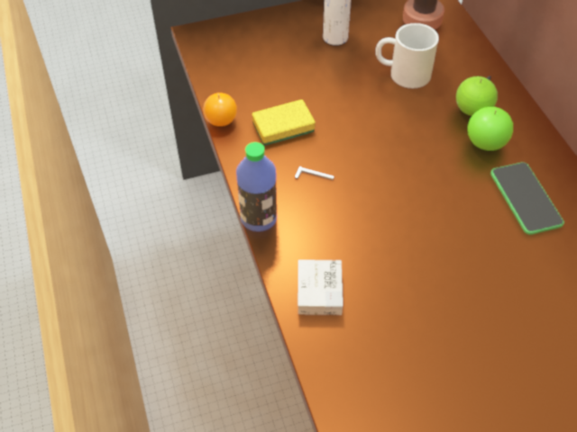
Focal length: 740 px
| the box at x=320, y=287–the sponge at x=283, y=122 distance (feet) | 1.2 |
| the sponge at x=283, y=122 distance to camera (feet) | 4.6 |
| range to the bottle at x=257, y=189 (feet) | 3.9 |
